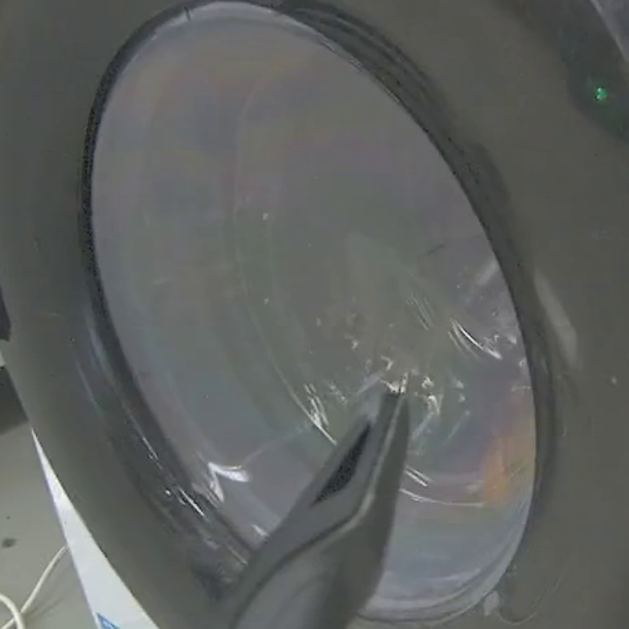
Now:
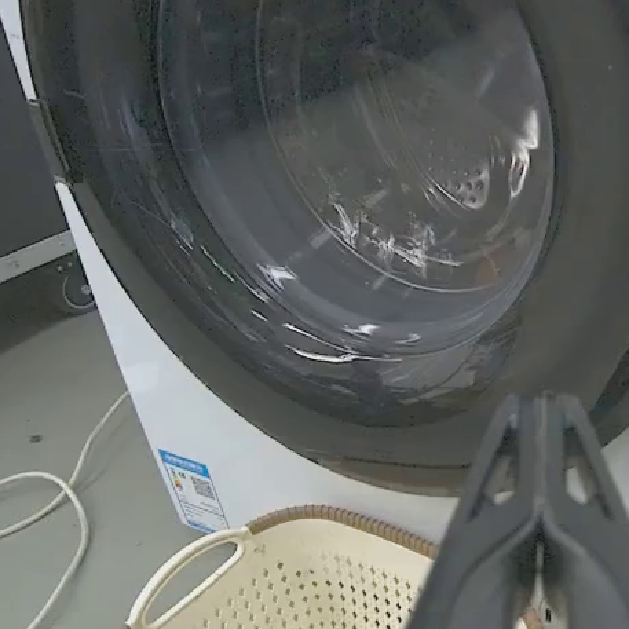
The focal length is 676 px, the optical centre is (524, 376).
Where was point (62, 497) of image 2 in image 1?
[9, 626]
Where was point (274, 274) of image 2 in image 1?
[221, 475]
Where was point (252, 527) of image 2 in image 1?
out of view
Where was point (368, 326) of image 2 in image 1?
hidden
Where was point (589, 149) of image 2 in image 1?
[582, 459]
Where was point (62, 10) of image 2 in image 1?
out of view
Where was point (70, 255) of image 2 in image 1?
hidden
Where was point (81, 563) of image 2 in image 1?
out of view
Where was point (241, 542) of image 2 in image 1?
out of view
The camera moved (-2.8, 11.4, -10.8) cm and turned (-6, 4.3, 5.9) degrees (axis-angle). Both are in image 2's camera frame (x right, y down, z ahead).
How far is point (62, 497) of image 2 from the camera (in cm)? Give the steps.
Match in image 1: (9, 626)
Lens distortion: too large to triangulate
Depth by eye: about 84.5 cm
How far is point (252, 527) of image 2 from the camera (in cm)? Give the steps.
Match in image 1: out of view, so can't triangulate
Depth by eye: about 58.2 cm
